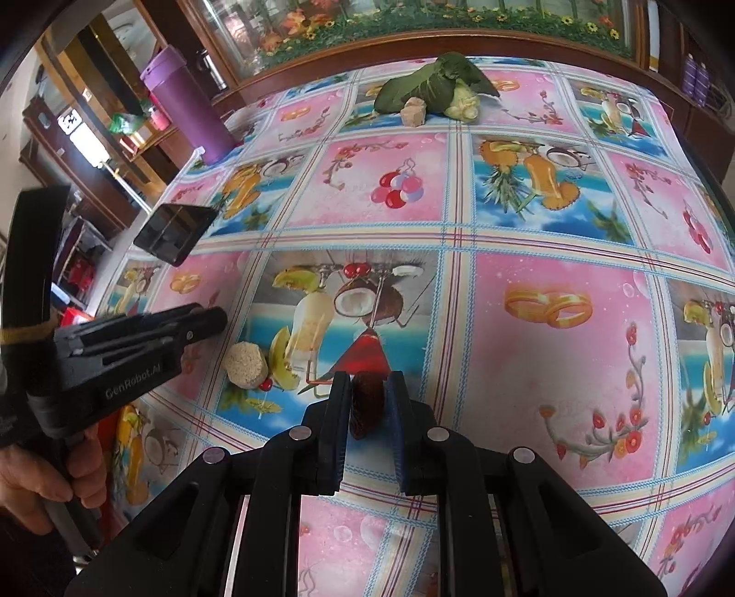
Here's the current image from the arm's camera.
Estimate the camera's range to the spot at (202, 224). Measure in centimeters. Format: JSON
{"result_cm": 25.8}
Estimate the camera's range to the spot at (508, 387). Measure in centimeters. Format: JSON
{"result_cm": 12.0}
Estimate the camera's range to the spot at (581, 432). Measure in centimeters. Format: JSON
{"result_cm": 9.7}
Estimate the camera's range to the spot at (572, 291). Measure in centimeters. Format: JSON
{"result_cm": 12.9}
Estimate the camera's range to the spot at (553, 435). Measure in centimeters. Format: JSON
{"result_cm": 10.2}
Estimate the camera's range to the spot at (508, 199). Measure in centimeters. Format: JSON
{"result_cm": 17.0}
